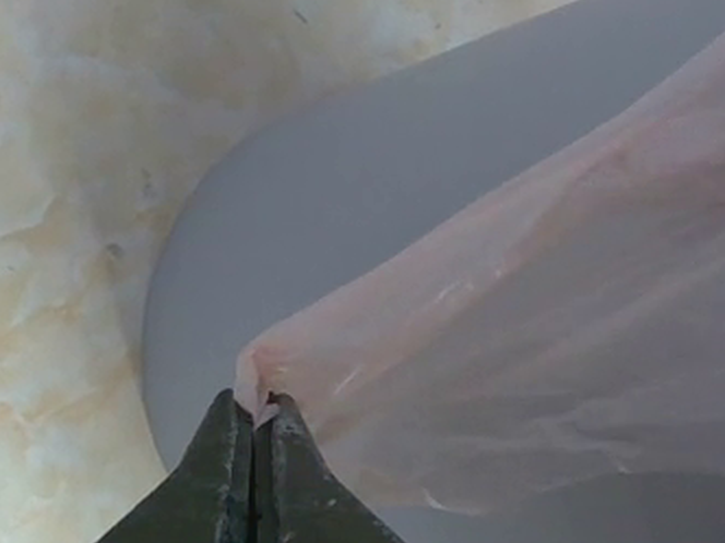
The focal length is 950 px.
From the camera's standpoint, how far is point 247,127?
1.146ft

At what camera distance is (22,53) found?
0.986 feet

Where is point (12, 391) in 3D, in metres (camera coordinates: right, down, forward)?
(-0.116, 0.040, 0.301)

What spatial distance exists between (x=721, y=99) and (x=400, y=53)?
25.4cm

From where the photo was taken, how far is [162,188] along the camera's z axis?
1.084 feet

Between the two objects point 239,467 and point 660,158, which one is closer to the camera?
point 239,467

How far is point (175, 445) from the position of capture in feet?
1.048

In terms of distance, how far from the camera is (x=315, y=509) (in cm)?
9.6

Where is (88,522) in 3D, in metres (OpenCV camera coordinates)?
(-0.095, 0.087, 0.317)

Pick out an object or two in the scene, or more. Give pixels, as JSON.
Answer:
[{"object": "pinched film", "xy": [669, 297]}]

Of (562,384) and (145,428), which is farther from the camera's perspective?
(145,428)

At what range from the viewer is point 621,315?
154 millimetres

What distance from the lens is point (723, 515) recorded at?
0.487 feet

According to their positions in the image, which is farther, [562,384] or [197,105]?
[197,105]

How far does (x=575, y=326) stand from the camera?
157 millimetres

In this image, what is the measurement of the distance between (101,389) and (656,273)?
21.9cm

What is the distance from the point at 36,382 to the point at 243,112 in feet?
0.406

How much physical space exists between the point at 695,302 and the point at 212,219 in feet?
0.631
